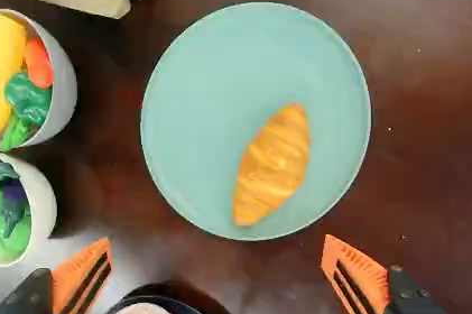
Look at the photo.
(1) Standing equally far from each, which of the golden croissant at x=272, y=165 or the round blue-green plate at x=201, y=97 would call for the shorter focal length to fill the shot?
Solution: the round blue-green plate
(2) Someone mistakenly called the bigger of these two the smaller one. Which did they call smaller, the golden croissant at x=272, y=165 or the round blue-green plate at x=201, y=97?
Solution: the round blue-green plate
